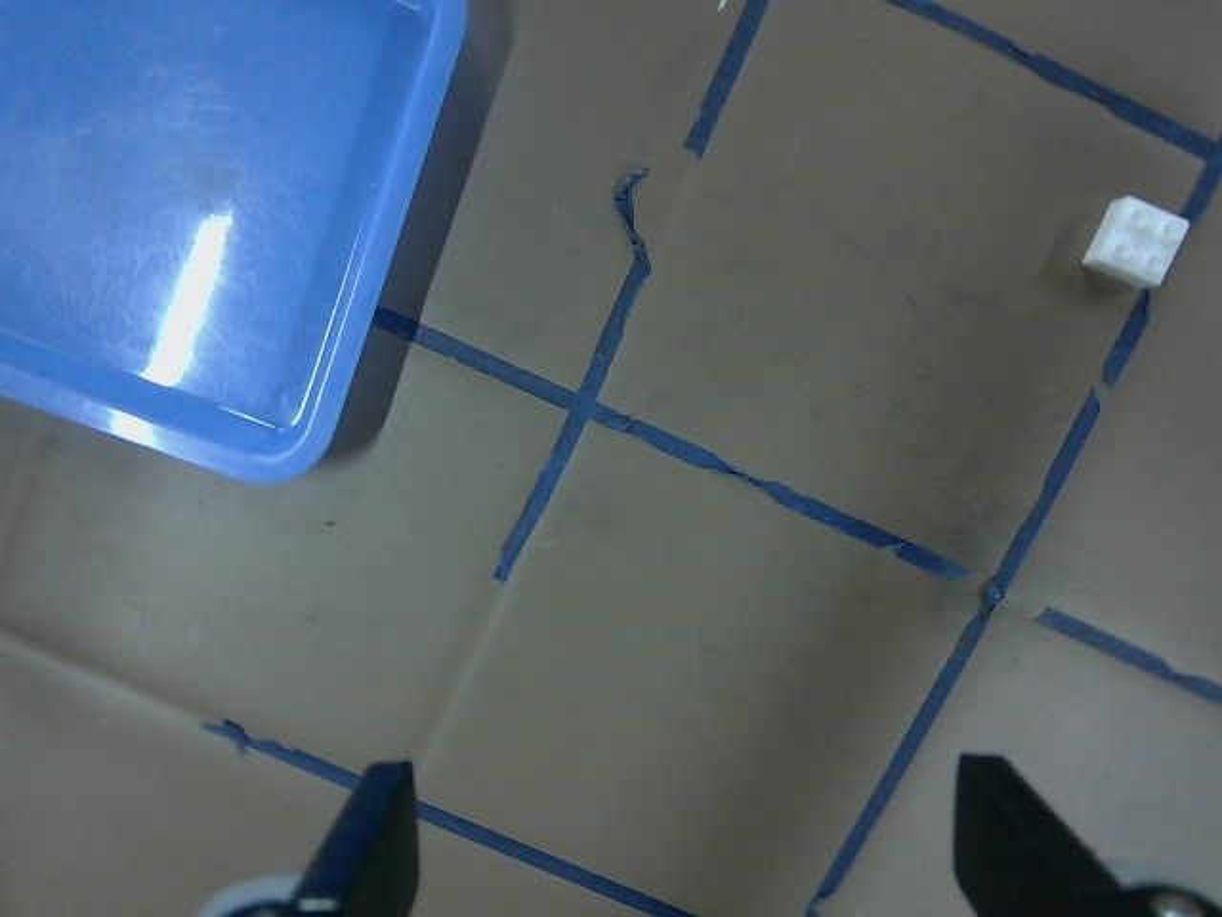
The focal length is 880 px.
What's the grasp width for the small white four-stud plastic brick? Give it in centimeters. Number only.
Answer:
3.6
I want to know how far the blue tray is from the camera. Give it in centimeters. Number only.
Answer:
42.9
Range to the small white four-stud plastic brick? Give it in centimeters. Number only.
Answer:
41.5
